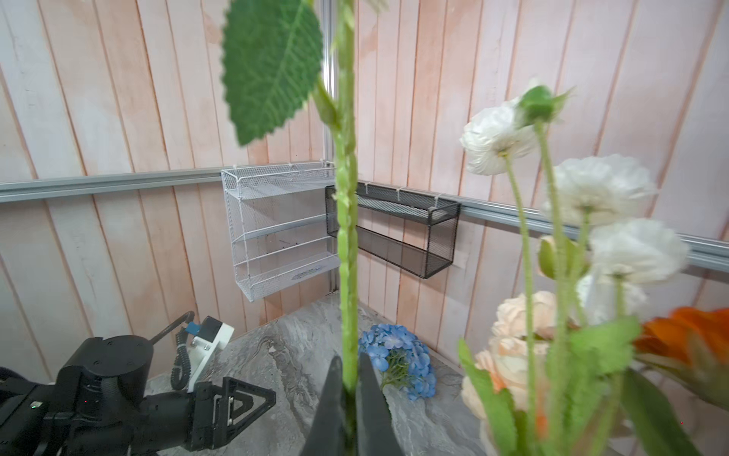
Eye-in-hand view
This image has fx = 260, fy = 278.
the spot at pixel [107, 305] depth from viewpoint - 56.9 cm
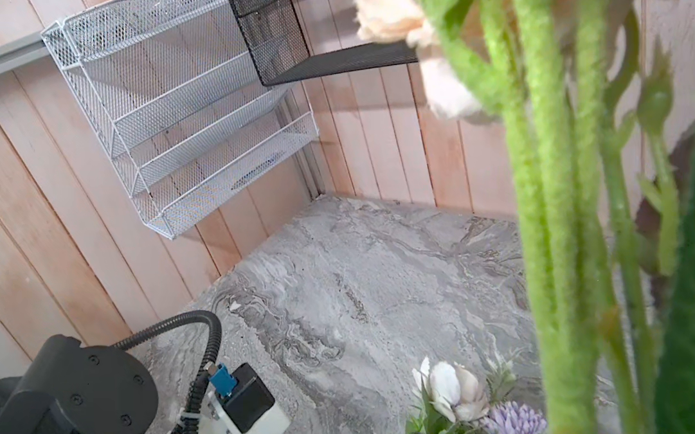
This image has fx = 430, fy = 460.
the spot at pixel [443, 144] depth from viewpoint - 68.8 cm
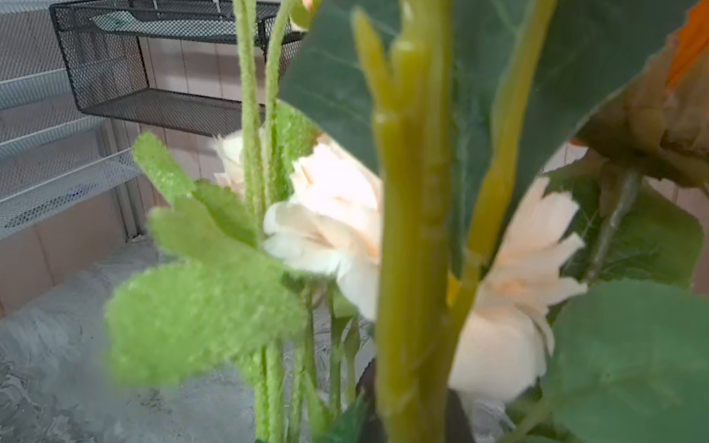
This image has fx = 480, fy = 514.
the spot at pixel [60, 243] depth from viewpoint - 85.7 cm
